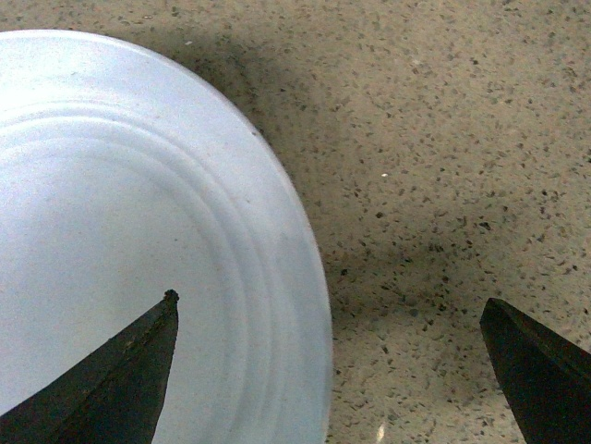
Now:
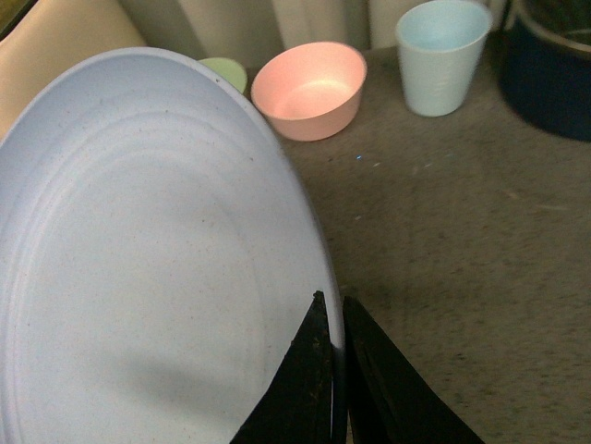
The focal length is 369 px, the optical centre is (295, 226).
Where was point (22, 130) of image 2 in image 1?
out of view
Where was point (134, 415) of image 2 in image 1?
out of view
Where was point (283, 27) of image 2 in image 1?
out of view
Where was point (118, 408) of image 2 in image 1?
out of view
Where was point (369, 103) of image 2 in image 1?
out of view
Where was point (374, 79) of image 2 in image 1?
out of view
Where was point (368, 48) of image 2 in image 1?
out of view
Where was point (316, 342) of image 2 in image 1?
on the gripper
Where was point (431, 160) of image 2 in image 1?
out of view
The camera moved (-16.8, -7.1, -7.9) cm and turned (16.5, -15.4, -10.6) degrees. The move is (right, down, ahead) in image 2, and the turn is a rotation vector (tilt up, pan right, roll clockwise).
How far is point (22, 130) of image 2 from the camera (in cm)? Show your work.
Match in image 1: out of view, so can't triangulate
Estimated depth ≈ 16.3 cm
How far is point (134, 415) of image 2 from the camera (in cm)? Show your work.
Match in image 1: out of view, so can't triangulate
Estimated depth ≈ 13.8 cm
